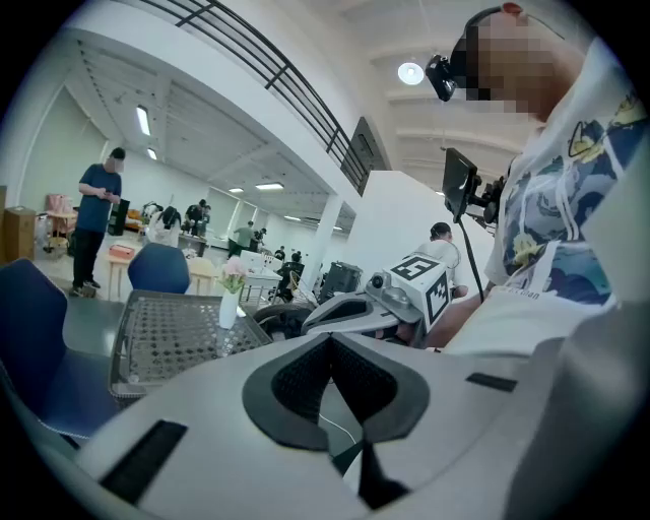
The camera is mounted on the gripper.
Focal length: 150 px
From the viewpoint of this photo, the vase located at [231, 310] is 2.0 ft away.
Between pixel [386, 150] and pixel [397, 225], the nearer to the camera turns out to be pixel [397, 225].
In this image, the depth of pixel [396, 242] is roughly 10.9 ft.
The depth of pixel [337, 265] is 9.8 ft.
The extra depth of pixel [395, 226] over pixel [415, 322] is 10.5 ft.
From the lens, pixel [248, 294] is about 7.5 ft away.
